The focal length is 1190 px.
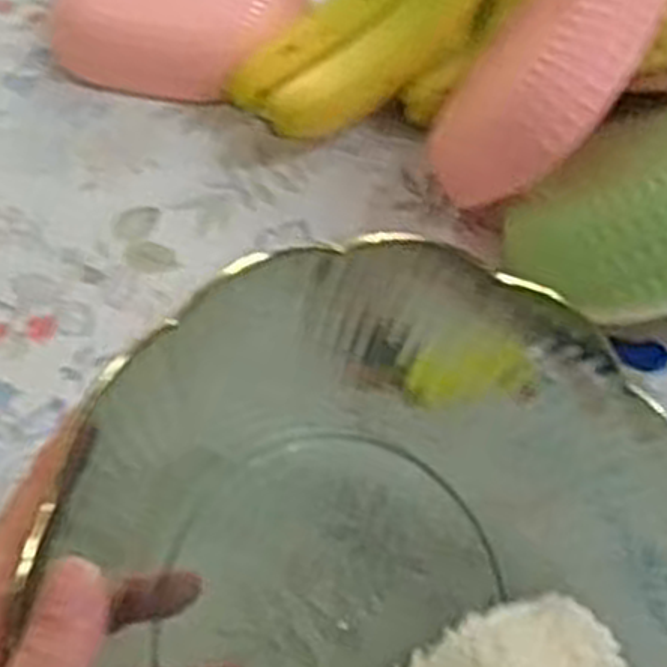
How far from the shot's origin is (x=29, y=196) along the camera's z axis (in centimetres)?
60.7

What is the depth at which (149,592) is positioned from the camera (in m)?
0.386

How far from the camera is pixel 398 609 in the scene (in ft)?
1.549

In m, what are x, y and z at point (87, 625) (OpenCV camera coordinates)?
(-0.062, 0.073, 0.311)

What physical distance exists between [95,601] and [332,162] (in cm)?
35.4

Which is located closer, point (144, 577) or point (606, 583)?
point (144, 577)

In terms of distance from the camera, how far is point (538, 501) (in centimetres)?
49.9

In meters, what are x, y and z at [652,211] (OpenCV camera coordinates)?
(0.136, -0.052, 0.503)

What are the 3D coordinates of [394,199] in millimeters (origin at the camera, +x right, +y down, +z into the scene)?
(31, -70, 613)

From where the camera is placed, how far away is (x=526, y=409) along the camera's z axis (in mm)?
525

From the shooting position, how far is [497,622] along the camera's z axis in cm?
42.2

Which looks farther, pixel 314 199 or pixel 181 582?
pixel 314 199

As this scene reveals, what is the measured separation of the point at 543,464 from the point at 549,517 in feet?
0.081

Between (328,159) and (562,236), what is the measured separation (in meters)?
0.150

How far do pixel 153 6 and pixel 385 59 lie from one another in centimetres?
14.9

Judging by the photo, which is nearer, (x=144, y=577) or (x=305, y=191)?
(x=144, y=577)

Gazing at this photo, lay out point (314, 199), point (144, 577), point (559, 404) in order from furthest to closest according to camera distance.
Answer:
point (314, 199) > point (559, 404) > point (144, 577)

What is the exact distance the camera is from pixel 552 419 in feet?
1.712

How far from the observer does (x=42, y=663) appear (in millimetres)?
305

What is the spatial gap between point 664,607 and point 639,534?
31 mm

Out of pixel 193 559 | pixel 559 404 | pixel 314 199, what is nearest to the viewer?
pixel 193 559

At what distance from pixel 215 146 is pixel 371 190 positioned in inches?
3.50

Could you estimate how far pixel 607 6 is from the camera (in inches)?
20.10
